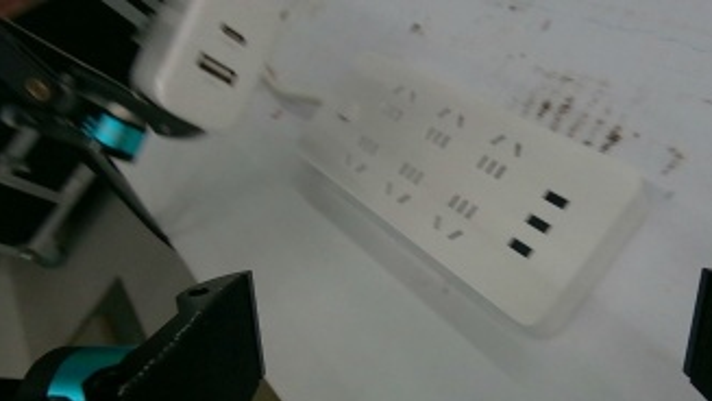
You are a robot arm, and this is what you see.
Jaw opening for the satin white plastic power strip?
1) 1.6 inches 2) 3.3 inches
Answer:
2) 3.3 inches
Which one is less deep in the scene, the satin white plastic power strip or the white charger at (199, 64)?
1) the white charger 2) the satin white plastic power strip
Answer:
1) the white charger
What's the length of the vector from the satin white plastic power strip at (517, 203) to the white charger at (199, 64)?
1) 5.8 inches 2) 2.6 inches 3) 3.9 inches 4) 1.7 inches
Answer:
1) 5.8 inches
